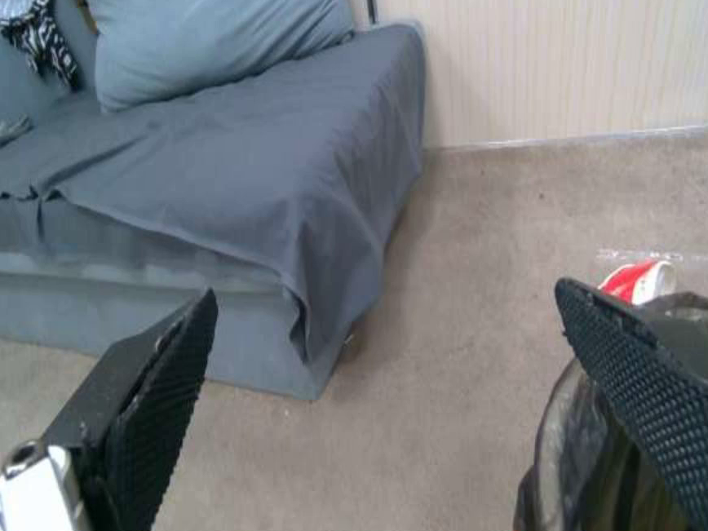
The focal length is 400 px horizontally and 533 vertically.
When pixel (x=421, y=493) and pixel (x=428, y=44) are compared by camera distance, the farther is pixel (x=428, y=44).
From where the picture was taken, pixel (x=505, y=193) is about 94.9cm away.
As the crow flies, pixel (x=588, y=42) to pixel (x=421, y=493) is 91.0cm.
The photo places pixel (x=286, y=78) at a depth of 82.4cm.
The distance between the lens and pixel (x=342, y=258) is 49.9cm.
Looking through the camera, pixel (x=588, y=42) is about 96.7cm away.
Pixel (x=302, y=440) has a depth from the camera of 57.3cm.
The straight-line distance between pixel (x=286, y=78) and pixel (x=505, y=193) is 53.4cm.
